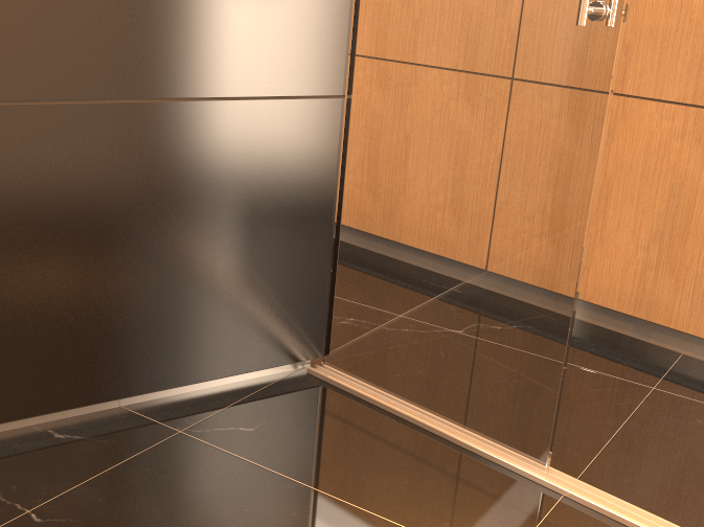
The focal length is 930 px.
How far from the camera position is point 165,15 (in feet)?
8.05

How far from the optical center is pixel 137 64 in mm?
2445

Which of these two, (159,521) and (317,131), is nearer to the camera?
(159,521)

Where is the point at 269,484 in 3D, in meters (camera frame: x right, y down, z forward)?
(-0.22, 0.58, 2.44)

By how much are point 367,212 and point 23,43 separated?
1140 mm

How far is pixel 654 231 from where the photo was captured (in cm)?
357

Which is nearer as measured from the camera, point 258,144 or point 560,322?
point 560,322

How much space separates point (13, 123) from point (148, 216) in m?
0.46

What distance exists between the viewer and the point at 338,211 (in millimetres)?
2979

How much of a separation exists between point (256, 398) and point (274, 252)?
47 cm

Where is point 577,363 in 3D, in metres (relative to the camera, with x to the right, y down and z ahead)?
(0.83, 0.37, 3.44)

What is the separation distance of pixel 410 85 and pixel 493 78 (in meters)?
0.28

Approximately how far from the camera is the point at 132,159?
251 centimetres

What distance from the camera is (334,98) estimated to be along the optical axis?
2865 mm

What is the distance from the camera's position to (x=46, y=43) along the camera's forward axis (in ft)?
7.49

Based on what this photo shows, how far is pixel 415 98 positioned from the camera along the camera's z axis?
2696 millimetres

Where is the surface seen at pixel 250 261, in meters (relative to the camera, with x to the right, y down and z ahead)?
(-0.31, 0.00, 2.85)

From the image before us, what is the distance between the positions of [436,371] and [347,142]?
759 mm

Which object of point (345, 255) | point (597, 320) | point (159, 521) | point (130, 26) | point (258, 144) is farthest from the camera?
point (597, 320)

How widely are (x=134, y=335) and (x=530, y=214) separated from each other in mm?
1174

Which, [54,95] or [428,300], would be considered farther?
[428,300]

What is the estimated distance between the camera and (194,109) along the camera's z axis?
8.47 feet

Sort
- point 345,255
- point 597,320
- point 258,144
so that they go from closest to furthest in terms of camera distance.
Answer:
point 258,144
point 345,255
point 597,320
